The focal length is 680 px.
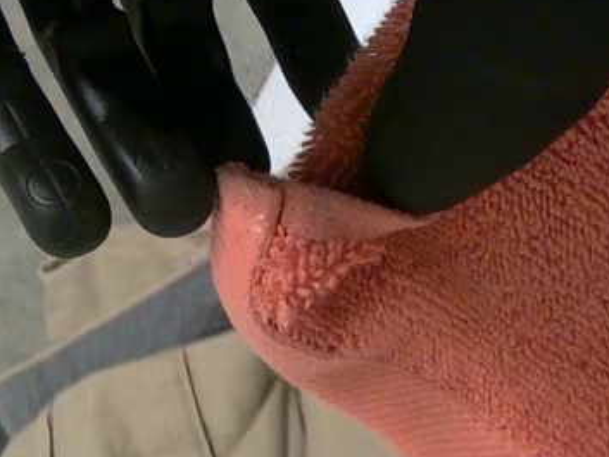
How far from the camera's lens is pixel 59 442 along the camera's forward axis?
0.271m

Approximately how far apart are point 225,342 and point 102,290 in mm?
114

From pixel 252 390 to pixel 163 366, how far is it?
0.036m

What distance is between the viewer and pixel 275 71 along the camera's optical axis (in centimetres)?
55.8

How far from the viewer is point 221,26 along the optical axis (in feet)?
1.791

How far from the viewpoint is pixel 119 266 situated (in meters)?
0.341

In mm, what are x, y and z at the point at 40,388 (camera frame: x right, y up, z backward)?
(-118, -72, -293)

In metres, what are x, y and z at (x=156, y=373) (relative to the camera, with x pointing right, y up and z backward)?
(-0.058, -0.057, -0.260)

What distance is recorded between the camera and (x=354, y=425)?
21.7 cm

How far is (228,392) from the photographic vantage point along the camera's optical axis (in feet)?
0.836

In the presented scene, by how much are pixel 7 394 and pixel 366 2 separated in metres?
0.314

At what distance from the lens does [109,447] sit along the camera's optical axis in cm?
25.9

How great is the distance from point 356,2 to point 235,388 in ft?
0.974

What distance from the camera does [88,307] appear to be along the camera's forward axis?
1.118ft
